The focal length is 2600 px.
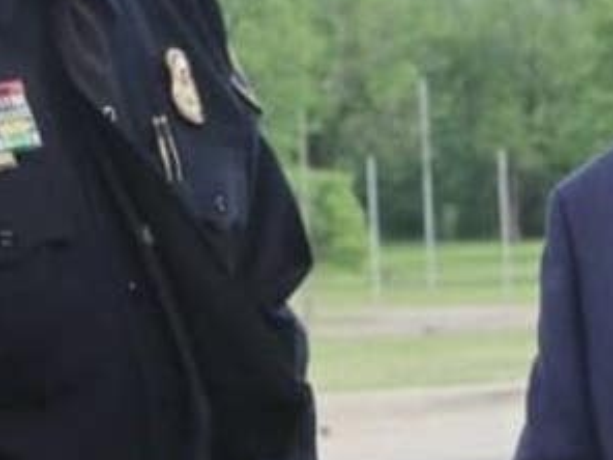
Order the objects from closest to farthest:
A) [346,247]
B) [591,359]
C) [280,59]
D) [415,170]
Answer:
[591,359] < [346,247] < [280,59] < [415,170]

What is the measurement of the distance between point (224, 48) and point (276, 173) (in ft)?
0.62

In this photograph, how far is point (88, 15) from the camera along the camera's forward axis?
3355 millimetres

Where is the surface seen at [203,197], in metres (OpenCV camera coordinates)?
(-0.13, -0.04, 3.34)

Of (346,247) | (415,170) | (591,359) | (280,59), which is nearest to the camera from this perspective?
(591,359)

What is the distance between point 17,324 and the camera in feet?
10.1

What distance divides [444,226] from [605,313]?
167 feet

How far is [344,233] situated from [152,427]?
27802 millimetres

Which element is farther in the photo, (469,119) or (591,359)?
(469,119)

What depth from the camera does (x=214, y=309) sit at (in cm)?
323

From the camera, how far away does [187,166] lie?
3341 millimetres

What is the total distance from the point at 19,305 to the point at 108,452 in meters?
0.21

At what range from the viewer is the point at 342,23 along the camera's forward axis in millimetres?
51356

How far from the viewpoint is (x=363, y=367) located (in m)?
19.1

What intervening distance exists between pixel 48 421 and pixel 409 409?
40.4 feet

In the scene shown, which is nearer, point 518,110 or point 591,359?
point 591,359

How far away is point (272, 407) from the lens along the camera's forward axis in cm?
334

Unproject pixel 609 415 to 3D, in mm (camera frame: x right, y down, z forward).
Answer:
(344, 211, 2940)

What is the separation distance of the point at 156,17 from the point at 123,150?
0.34 metres

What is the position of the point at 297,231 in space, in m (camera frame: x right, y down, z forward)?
(-0.01, 0.00, 3.52)

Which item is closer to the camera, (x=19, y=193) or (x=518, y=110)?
(x=19, y=193)

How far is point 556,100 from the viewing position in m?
51.2

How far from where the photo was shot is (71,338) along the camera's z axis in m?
3.11
